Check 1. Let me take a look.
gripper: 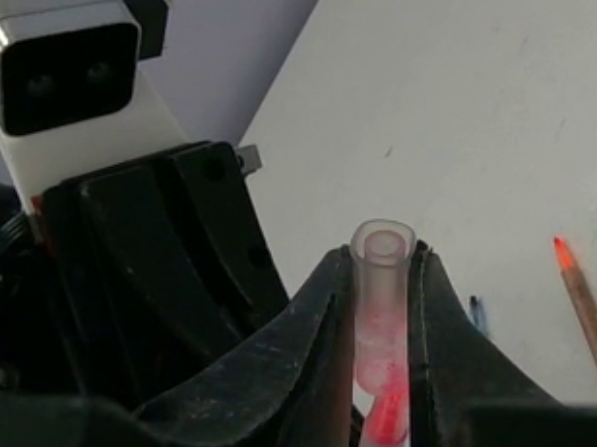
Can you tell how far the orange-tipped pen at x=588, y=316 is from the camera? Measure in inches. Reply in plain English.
Approximately 17.7 in.
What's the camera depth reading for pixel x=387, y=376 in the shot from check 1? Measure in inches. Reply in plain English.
Its depth is about 6.2 in.
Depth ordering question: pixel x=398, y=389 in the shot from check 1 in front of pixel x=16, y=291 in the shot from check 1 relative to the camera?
yes
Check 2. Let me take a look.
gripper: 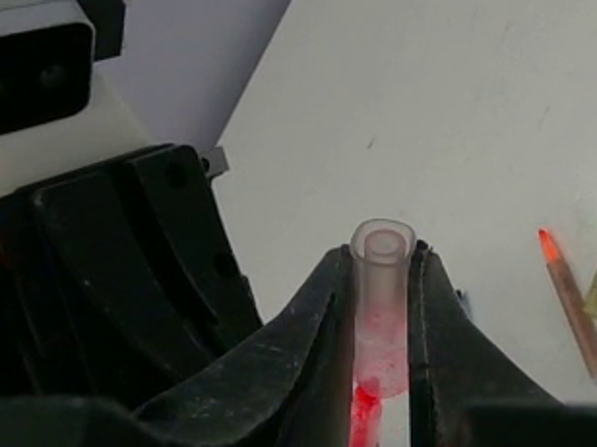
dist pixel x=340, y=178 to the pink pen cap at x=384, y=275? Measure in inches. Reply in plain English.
Approximately 20.1 in.
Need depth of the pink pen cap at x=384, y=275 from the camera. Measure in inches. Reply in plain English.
That's 5.6 in.
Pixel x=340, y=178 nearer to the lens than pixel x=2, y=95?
no
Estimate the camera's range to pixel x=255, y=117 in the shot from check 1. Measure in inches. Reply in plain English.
I'd estimate 32.3 in.
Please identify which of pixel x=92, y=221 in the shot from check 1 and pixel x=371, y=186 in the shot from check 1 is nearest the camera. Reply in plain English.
I'd say pixel x=92, y=221 in the shot from check 1.
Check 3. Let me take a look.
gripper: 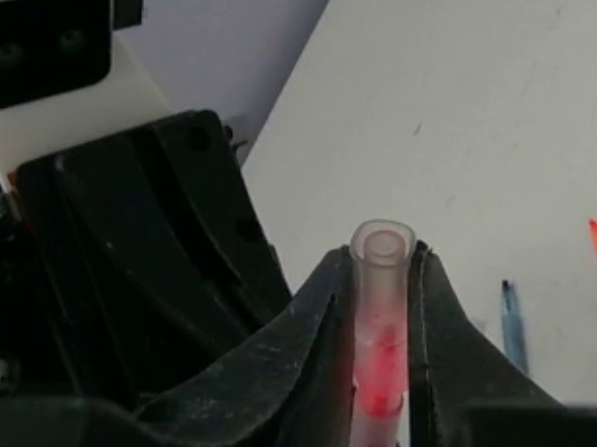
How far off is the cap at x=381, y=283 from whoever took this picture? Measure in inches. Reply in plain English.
The cap at x=381, y=283 sits about 5.7 in away.
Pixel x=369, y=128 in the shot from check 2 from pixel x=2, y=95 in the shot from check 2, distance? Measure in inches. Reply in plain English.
That's roughly 17.2 in.
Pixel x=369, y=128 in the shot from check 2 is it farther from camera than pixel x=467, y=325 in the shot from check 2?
yes
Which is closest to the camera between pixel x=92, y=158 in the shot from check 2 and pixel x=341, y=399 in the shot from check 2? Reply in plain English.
Pixel x=341, y=399 in the shot from check 2 is closer to the camera.
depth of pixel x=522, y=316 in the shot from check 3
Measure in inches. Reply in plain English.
It's roughly 19.1 in from the lens.
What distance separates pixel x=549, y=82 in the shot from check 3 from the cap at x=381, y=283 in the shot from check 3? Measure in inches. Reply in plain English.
Approximately 16.7 in.
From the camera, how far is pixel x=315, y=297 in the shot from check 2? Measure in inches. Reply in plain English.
I'd estimate 4.7 in.
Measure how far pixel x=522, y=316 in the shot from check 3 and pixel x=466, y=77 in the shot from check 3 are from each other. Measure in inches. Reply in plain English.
I'd say 8.1 in.
